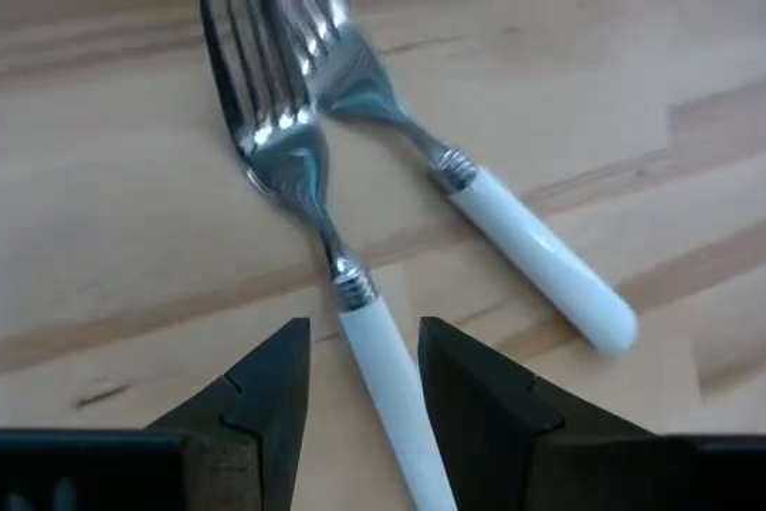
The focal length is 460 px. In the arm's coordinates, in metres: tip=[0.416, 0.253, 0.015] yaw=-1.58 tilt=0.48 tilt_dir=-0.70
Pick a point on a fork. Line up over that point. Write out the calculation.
Fork: at (343, 70)
Spot straight below the gripper: (350, 331)
Offset right in the image ≈ -0.003 m
Offset up in the image ≈ 0.070 m
Image right, in the arm's axes = (cos(yaw), sin(yaw)) = (cos(-1.58), sin(-1.58)) = (-0.009, -1.000)
Image up, in the arm's axes = (-sin(yaw), cos(yaw)) = (1.000, -0.009)
Move = offset right * image right + offset up * image up = -0.003 * (-0.009, -1.000) + 0.070 * (1.000, -0.009) = (0.070, 0.002) m
Goal = tip + move = (0.416, 0.253) + (0.070, 0.002) = (0.486, 0.255) m
Length of the move = sqrt(0.070^2 + 0.002^2) = 0.070 m
Lined up before the move (within 0.02 m)? 0.070 >= 0.02, so no
